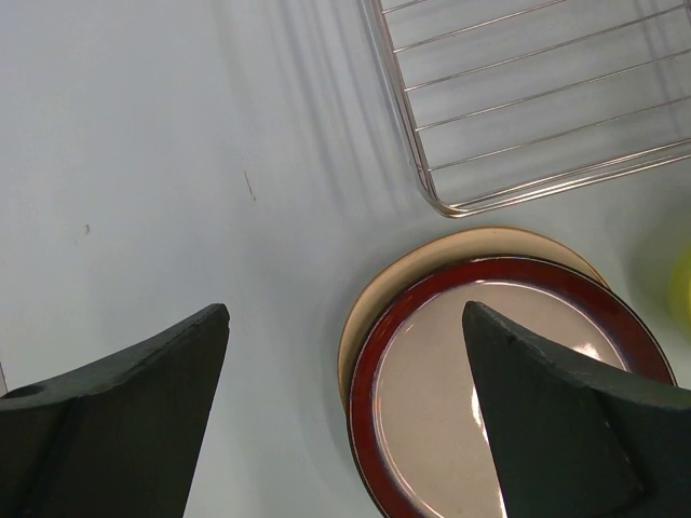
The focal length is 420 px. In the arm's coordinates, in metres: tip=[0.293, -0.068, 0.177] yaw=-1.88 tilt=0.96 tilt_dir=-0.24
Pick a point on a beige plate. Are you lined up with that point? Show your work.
Beige plate: pixel (471, 243)
Spot straight below the gripper: (369, 303)
Gap right in the image ≈ 0.069 m
Gap up in the image ≈ 0.039 m
Image right, in the arm's axes = (cos(yaw), sin(yaw)) = (cos(-1.88), sin(-1.88)) = (-0.304, -0.953)
Image up, in the arm's axes = (-sin(yaw), cos(yaw)) = (0.953, -0.304)
Move = gap right × image right + gap up × image up = 0.069 × (-0.304, -0.953) + 0.039 × (0.953, -0.304) = (0.016, -0.078) m
Goal = tip + move = (0.293, -0.068) + (0.016, -0.078) = (0.309, -0.146) m
Distance to move = √(0.016² + (-0.078)²) = 0.080 m
Lined up (within 0.02 m)? 0.080 ≥ 0.02, so no
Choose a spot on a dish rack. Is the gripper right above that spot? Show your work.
Dish rack: pixel (529, 99)
Spot straight below the gripper: (369, 303)
Gap right in the image ≈ 0.117 m
Gap up in the image ≈ 0.146 m
Image right, in the arm's axes = (cos(yaw), sin(yaw)) = (cos(-1.88), sin(-1.88)) = (-0.304, -0.953)
Image up, in the arm's axes = (-sin(yaw), cos(yaw)) = (0.953, -0.304)
Move = gap right × image right + gap up × image up = 0.117 × (-0.304, -0.953) + 0.146 × (0.953, -0.304) = (0.104, -0.156) m
Goal = tip + move = (0.293, -0.068) + (0.104, -0.156) = (0.397, -0.224) m
Distance to move = √(0.104² + (-0.156)²) = 0.187 m
Lined up (within 0.02 m)? 0.187 ≥ 0.02, so no
